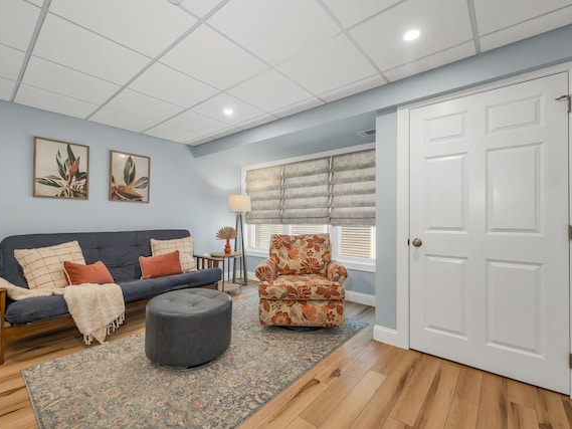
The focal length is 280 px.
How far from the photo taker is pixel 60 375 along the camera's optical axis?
1.97 metres

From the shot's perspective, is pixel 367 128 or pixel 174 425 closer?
pixel 174 425

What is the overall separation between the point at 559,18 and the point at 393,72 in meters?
0.99

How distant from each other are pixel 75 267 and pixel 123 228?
1.10 metres

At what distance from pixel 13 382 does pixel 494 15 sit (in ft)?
12.9

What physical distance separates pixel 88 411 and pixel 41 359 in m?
1.01

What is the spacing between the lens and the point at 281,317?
2.75 metres

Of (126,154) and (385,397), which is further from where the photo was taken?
(126,154)

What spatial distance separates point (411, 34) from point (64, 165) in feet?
12.3

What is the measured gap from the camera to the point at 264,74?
2355mm

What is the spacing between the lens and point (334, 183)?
4064 millimetres

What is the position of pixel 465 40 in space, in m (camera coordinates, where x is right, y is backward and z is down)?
(1.23, -1.92, -1.19)

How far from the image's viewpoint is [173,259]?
11.4 ft

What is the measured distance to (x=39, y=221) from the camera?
3.08 m

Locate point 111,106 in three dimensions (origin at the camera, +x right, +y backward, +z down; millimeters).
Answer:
(-1909, -3002, -1173)

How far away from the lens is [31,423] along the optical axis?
59.7 inches

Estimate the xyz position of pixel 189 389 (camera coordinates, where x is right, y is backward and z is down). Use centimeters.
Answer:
(-64, -183, 116)

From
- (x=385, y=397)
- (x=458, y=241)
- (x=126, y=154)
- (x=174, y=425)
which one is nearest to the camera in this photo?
(x=174, y=425)

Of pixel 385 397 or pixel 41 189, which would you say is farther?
pixel 41 189

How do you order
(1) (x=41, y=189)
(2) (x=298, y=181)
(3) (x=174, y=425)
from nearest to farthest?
(3) (x=174, y=425)
(1) (x=41, y=189)
(2) (x=298, y=181)

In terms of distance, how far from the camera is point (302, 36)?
189 centimetres

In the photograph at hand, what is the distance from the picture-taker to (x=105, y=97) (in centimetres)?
278

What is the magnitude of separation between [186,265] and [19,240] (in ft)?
5.56
